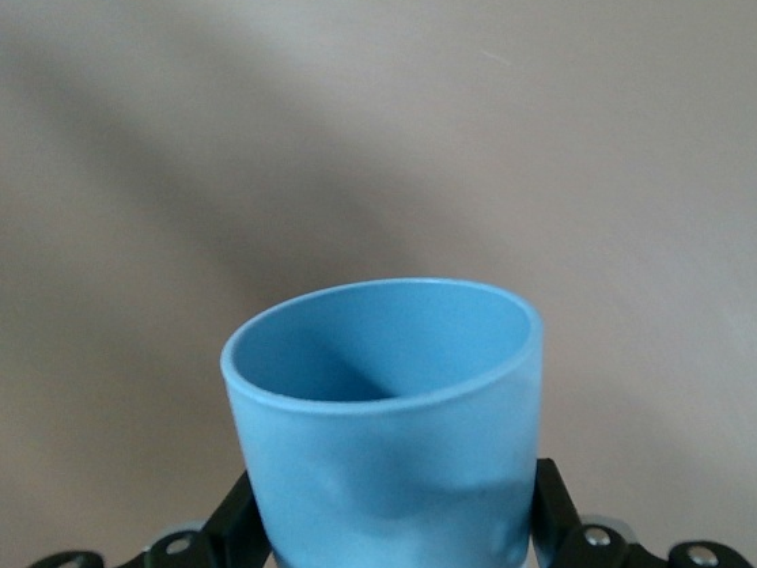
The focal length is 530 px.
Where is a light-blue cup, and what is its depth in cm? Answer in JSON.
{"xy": [390, 493], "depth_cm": 10.7}
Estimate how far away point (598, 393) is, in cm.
32.4
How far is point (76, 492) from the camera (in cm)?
40.7
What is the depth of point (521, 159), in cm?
32.2
